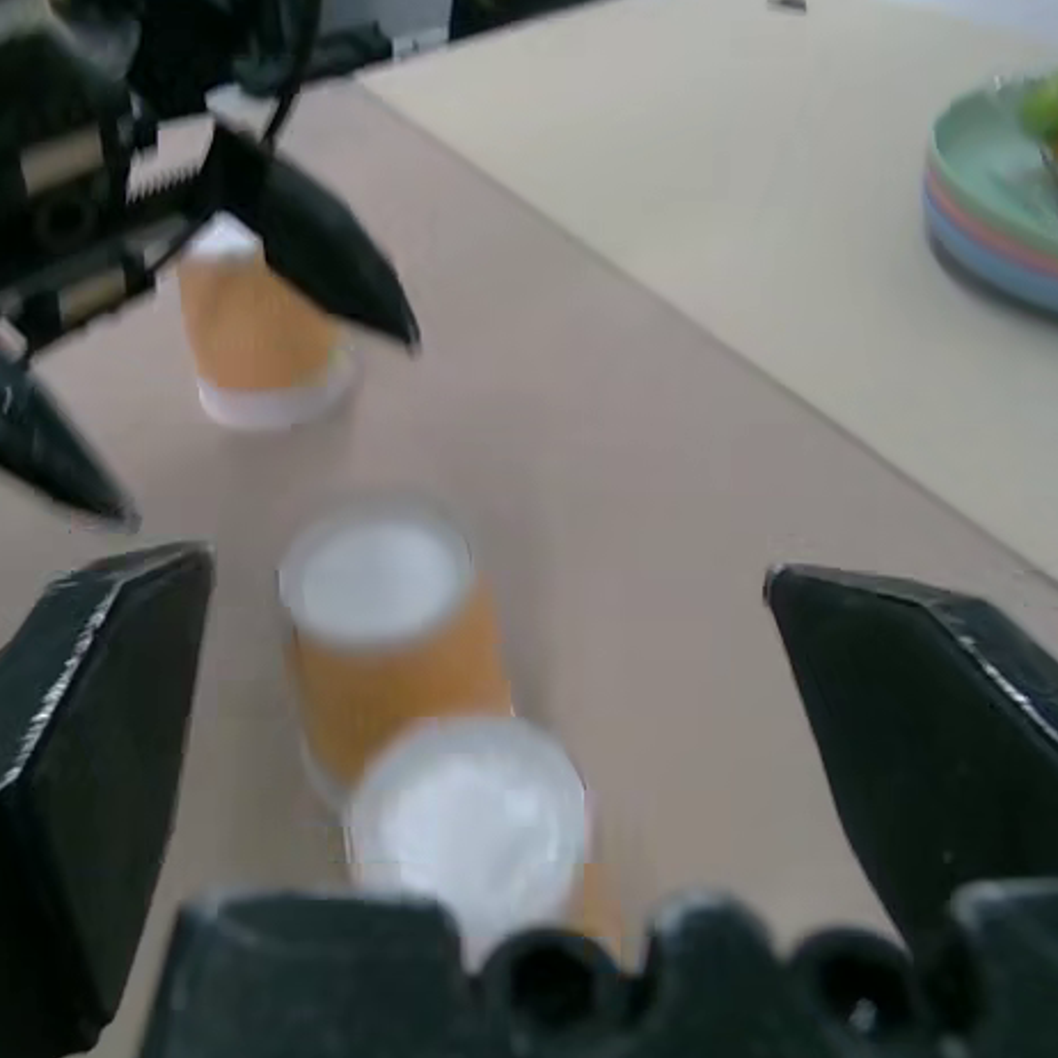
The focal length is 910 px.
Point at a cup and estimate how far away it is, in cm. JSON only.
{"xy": [395, 626], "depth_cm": 21.9}
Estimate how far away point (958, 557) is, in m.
0.329
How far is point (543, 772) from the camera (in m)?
0.184
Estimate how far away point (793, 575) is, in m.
0.097
